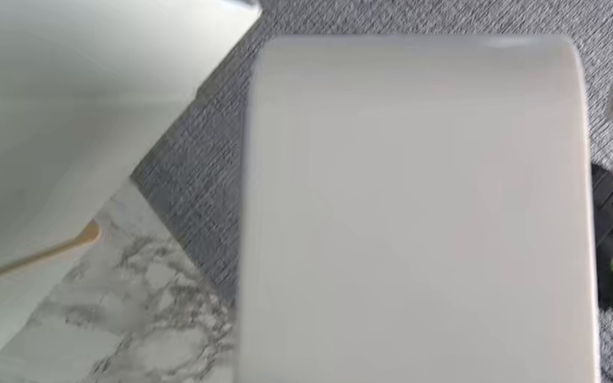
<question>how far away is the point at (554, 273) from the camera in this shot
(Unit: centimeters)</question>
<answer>Roughly 7.3 cm from the viewpoint.</answer>
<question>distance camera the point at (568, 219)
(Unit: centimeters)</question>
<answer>Approximately 7.3 cm.</answer>
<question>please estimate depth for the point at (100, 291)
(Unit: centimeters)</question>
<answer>Depth: 71.3 cm.</answer>
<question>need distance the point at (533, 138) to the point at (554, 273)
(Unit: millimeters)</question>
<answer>Best guess: 20 mm.</answer>
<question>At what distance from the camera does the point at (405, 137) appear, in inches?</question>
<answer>3.1 in from the camera.</answer>
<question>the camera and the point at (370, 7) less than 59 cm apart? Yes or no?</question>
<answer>no</answer>
